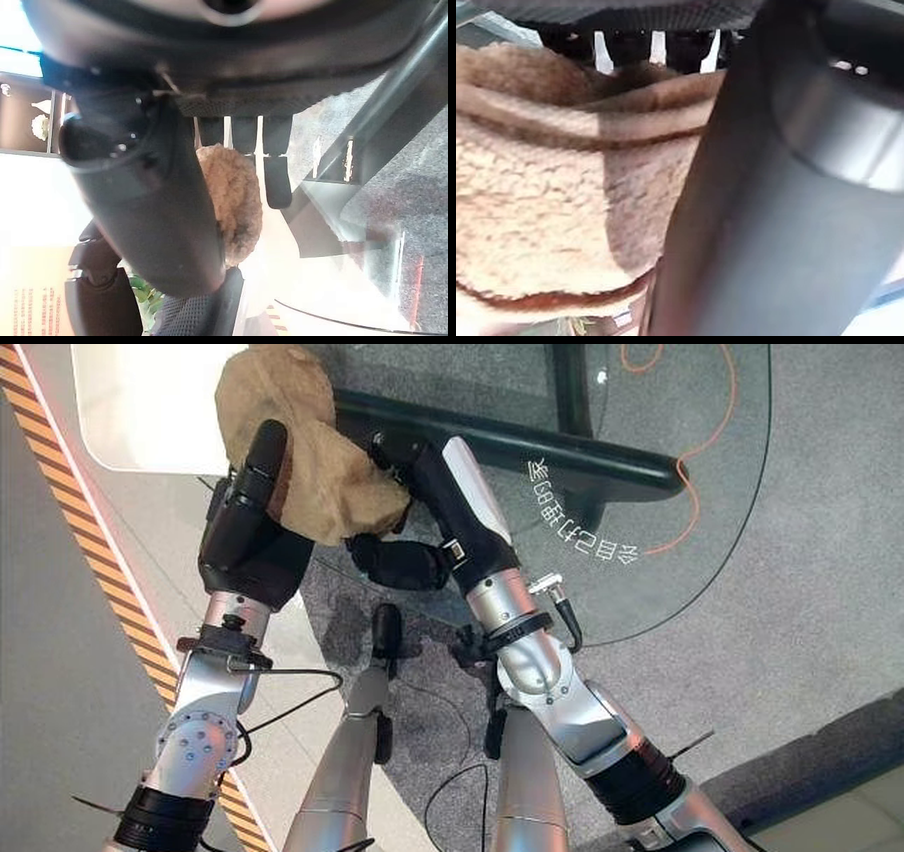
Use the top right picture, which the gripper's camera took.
What distance is the spot at column 489, row 272 from the camera at? No need to be exact.
10 cm

Which is farther away in this picture, the spot at column 610, row 238 or the spot at column 857, row 145?
The spot at column 610, row 238

From the camera, how far is the spot at column 472, row 294? No need to be exact.
10 cm

How far away from the viewer does the spot at column 732, row 139 sit? No need to be exact.
6 cm

Pick the farther one: the spot at column 511, row 264 or the spot at column 716, row 168.
The spot at column 511, row 264

